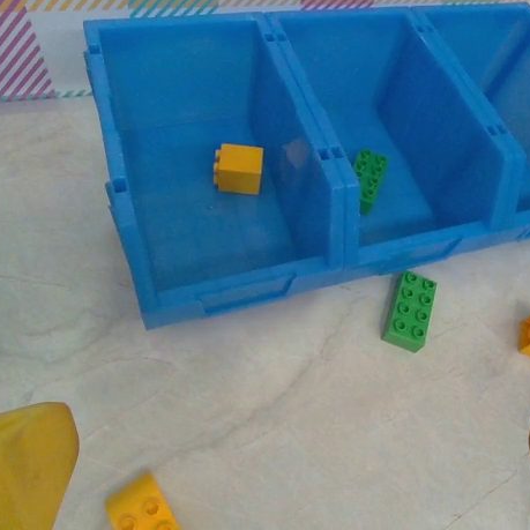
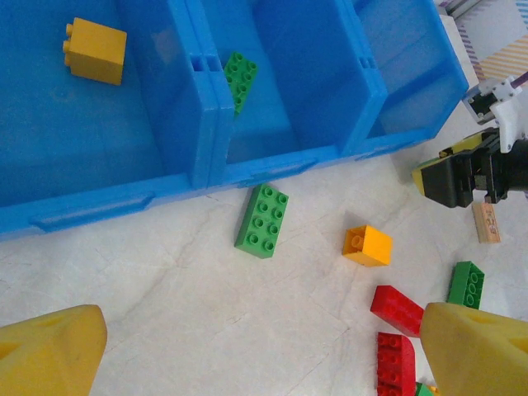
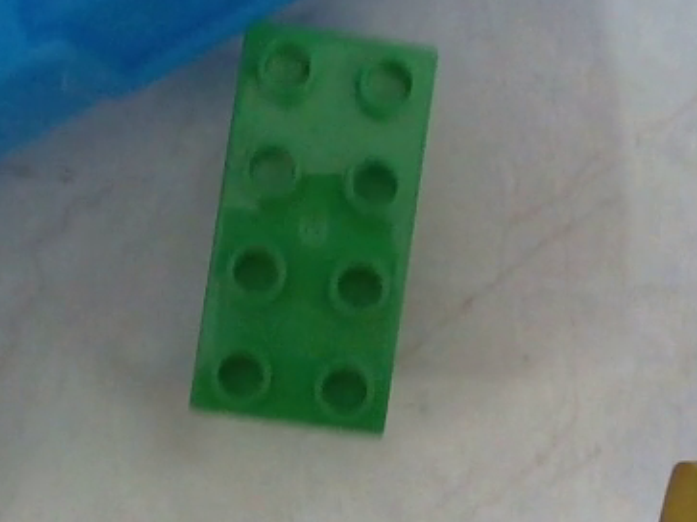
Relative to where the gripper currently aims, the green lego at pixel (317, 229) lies 0.0 centimeters left and 1.8 centimeters up.
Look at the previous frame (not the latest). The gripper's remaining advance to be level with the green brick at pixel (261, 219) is 18.9 centimeters.
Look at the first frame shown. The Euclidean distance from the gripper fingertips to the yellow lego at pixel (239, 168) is 34.0 centimeters.
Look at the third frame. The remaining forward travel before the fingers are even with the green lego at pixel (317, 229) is 3.9 centimeters.
